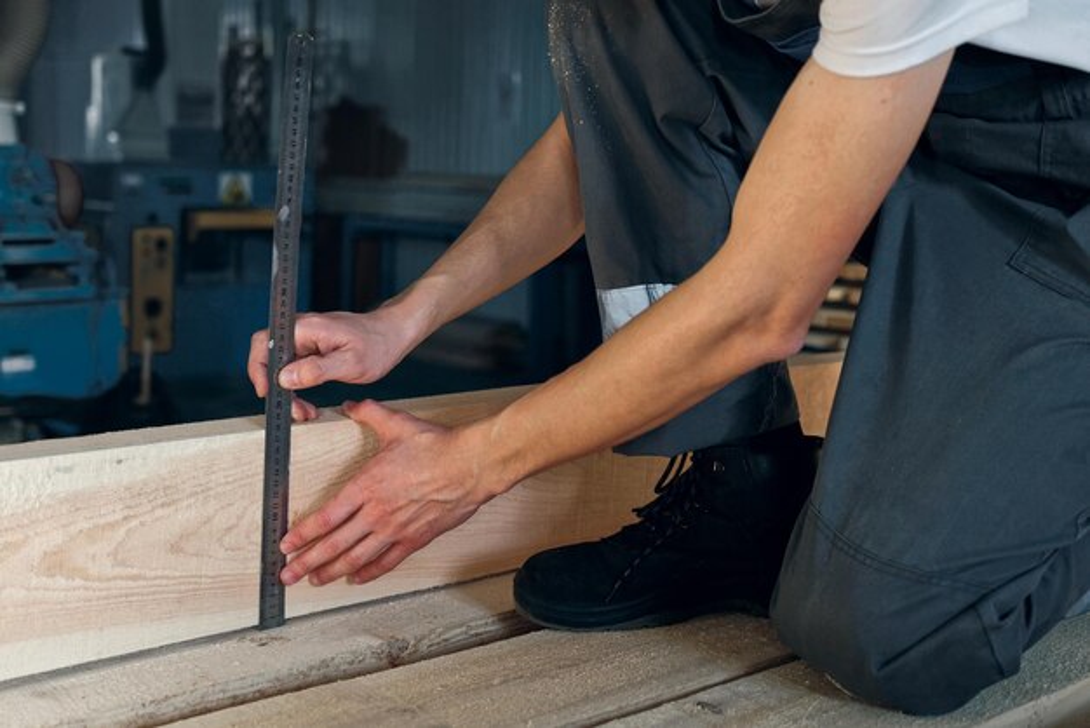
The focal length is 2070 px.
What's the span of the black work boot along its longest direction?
29 centimetres
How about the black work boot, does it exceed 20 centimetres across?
no
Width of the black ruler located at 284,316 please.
2 centimetres
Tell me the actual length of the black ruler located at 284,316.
51 centimetres
